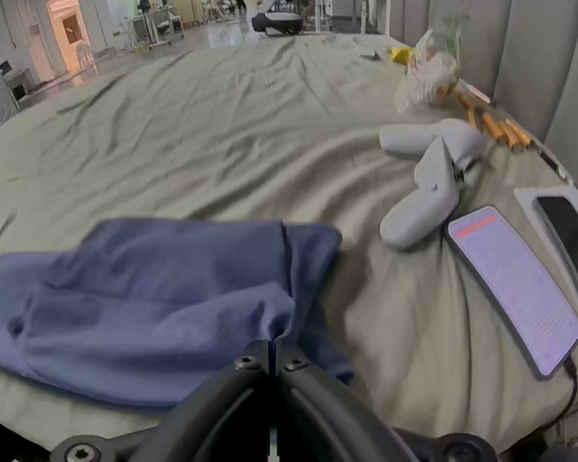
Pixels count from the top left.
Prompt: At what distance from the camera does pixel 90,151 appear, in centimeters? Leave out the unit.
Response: 36.8

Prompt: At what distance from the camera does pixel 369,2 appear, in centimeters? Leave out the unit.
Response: 298.1

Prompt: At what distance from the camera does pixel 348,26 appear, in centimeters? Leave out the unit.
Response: 379.7

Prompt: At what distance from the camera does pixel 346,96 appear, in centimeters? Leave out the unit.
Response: 42.1

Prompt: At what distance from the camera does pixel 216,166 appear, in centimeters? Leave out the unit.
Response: 30.6

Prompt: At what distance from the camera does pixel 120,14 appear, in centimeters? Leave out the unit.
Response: 420.7

